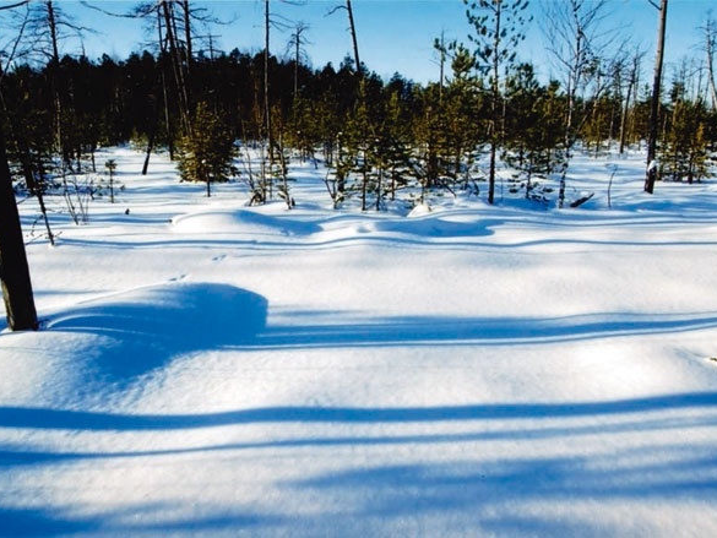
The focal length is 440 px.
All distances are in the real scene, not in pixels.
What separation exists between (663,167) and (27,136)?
26081 millimetres

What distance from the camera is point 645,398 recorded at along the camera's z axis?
10.7 feet

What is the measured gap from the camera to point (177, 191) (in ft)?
53.4

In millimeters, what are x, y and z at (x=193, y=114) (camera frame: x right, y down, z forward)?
(-7371, -6886, 19484)

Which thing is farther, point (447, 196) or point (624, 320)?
point (447, 196)

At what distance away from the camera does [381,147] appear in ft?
42.0

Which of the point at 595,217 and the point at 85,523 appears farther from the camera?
the point at 595,217

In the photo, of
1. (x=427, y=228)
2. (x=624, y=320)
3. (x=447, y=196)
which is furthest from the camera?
(x=447, y=196)

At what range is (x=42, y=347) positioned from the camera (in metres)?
3.78

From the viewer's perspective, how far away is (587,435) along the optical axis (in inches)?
113

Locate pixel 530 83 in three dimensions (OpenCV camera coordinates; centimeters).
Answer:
(548, -591, 1390)

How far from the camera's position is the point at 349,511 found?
2.27 m

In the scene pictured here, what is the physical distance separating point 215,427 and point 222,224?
6696 mm

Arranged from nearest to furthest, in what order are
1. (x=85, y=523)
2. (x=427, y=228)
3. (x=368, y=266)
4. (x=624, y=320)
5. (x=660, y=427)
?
1. (x=85, y=523)
2. (x=660, y=427)
3. (x=624, y=320)
4. (x=368, y=266)
5. (x=427, y=228)

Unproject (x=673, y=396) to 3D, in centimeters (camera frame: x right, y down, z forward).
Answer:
(235, 95, 324)

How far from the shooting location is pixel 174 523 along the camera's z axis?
7.26 feet

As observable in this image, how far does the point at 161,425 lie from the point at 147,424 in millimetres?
101

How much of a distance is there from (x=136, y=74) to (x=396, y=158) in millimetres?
44570

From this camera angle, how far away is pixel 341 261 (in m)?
6.73

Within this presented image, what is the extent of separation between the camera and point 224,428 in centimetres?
301

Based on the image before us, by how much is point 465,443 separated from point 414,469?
439mm

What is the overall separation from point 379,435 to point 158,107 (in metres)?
40.2
